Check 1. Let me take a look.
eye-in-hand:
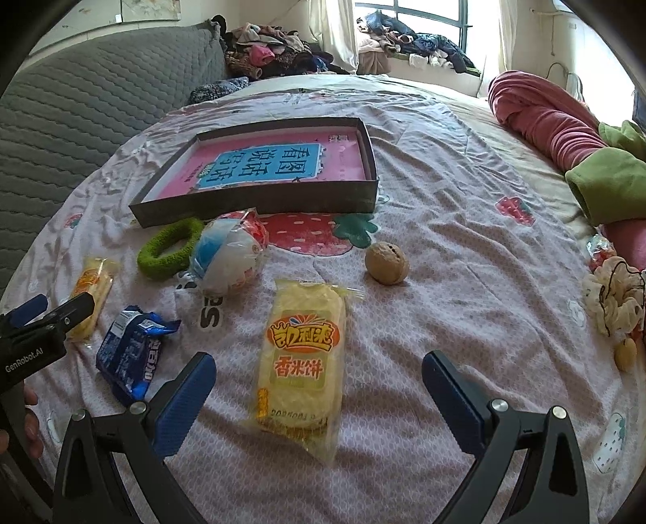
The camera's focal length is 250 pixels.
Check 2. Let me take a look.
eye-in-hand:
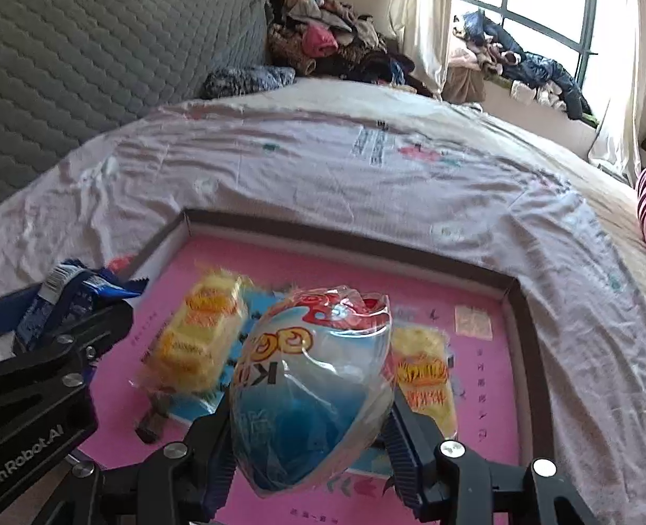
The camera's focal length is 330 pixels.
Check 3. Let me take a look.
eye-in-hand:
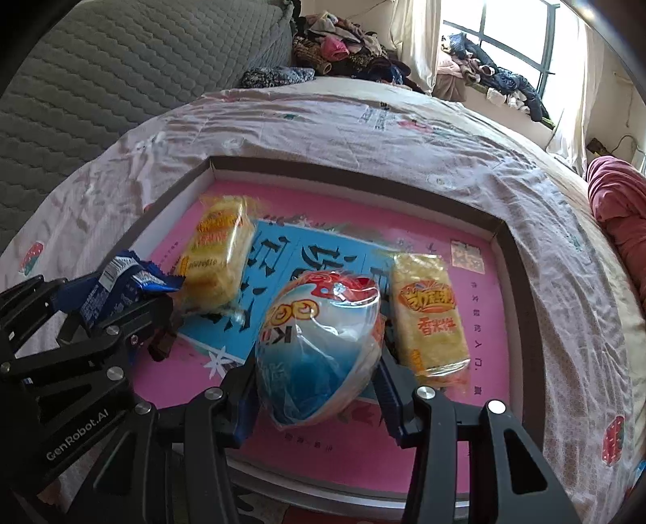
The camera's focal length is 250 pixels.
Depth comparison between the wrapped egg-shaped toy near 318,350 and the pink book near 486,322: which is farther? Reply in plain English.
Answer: The farther one is the pink book.
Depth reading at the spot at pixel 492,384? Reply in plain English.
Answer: About 11.9 cm.
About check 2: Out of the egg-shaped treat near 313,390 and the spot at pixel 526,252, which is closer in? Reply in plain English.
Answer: the egg-shaped treat near 313,390
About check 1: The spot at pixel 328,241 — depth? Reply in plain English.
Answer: It's 20.9 cm away.
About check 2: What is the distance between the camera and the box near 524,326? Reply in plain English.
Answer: About 20.7 cm from the camera.
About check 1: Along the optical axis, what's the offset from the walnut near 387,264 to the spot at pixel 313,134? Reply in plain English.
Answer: About 19.6 cm.
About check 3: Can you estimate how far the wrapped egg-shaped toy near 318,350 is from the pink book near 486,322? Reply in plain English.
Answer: It's about 13.8 cm.
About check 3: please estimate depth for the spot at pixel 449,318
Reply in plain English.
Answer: 11.9 cm from the camera.
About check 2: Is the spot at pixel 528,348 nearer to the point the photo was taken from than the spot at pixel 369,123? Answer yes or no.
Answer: Yes.
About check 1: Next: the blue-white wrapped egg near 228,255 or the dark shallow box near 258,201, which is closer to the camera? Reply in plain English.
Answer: Pretty sure it's the blue-white wrapped egg.
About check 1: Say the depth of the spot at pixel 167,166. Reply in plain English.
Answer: Looks like 30.2 cm.
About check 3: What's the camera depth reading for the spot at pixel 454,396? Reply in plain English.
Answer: Close to 11.7 cm.
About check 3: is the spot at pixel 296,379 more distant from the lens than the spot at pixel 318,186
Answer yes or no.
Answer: No.
